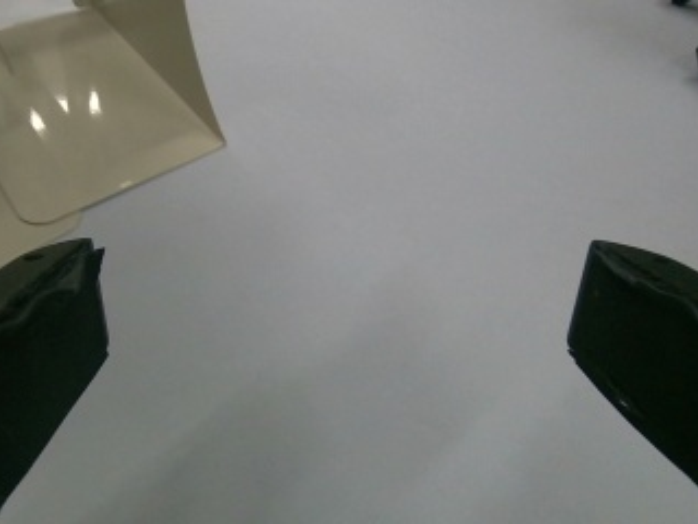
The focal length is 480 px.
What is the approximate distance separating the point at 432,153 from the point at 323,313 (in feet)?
0.325

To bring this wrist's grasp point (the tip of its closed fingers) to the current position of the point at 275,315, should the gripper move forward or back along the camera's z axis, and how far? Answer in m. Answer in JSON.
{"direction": "forward", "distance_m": 0.049}

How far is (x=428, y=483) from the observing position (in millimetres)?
138

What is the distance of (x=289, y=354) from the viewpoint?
153mm

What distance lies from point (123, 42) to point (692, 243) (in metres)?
0.282

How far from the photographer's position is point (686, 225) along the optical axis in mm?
218

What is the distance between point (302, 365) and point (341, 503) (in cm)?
4.1

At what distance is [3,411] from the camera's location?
57 mm

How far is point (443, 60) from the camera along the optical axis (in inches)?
10.55

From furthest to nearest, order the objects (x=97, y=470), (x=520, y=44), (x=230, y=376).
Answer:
(x=520, y=44), (x=230, y=376), (x=97, y=470)

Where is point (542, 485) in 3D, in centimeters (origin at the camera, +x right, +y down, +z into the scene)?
(5.6, 6.5, 14.3)

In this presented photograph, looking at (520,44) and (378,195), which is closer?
(378,195)

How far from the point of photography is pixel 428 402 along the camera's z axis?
15.2cm

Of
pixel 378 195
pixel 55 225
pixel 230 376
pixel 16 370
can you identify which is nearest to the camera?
pixel 16 370

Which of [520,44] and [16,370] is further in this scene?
[520,44]

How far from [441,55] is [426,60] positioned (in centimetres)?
1.2

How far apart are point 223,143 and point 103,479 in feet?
0.453

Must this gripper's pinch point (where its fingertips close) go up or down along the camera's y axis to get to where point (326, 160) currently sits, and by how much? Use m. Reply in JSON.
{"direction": "up", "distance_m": 0.046}

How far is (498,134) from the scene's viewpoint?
23.6cm

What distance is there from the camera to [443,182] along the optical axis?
8.27 inches

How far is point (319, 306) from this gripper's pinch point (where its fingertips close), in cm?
5.6

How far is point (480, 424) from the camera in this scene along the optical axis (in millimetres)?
150

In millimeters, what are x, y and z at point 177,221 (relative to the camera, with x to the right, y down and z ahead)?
(-66, -15, 177)

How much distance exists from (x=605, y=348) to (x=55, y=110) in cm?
22.7

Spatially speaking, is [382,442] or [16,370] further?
[382,442]

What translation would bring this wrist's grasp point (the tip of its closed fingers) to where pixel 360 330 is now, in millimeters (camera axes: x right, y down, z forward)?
(4, 21, 50)

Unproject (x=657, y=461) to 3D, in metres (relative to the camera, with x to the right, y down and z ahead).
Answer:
(0.095, 0.062, 0.153)
